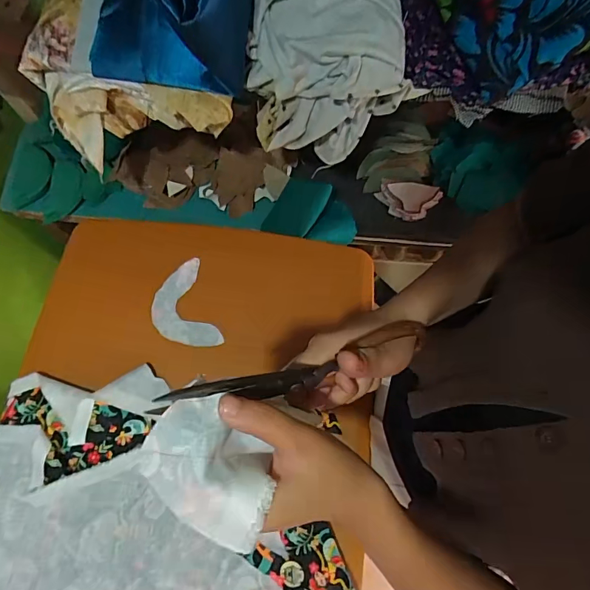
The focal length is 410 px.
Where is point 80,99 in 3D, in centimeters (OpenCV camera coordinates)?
(-26.7, -24.2, 51.5)

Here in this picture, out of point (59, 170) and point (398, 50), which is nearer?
point (398, 50)

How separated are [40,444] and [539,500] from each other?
55.4 cm

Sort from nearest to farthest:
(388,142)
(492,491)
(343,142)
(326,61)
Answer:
1. (492,491)
2. (326,61)
3. (343,142)
4. (388,142)

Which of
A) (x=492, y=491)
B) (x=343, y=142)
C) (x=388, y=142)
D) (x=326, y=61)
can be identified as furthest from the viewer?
(x=388, y=142)

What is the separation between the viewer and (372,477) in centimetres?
25.4

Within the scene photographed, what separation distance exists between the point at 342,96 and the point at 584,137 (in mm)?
495

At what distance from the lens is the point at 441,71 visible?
1.625 feet

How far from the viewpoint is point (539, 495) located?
0.219m

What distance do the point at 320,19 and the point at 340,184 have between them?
336mm

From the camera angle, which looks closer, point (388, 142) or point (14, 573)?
point (14, 573)

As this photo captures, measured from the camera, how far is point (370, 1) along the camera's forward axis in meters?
0.452

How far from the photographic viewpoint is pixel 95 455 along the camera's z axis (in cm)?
53.5

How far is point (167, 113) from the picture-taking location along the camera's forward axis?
51.7 centimetres

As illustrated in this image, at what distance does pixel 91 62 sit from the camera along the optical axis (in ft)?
1.559

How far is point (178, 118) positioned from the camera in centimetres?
52.7

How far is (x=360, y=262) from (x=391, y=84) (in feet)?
0.761

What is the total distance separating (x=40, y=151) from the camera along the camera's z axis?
768mm

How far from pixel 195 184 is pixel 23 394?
0.436 metres

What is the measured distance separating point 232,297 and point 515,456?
1.408 ft

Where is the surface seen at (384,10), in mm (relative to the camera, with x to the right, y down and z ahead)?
(99, -315, 457)

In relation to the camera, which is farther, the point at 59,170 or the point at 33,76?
the point at 59,170

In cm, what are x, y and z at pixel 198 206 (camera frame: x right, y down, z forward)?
(-17.5, -16.0, 75.0)
